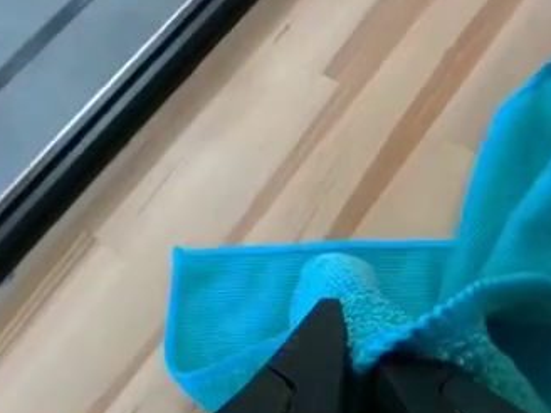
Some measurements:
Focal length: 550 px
Q1. Please report the distance between the lens and the spot at x=111, y=311. Give it in inches. A rough figure will do. Digits only.
A1. 10

Q2. What's the z-distance of the spot at x=278, y=151 from the camera? Give it in inches. A rough figure will do. Digits only.
A2. 11

Q3. the depth at the spot at x=425, y=256? Give it in inches. A rough figure will do. Digits only.
A3. 9

Q4. Please give distance of the spot at x=106, y=32 from the spot at x=425, y=256. Give it in inches. A rough figure will do. Digits only.
A4. 61

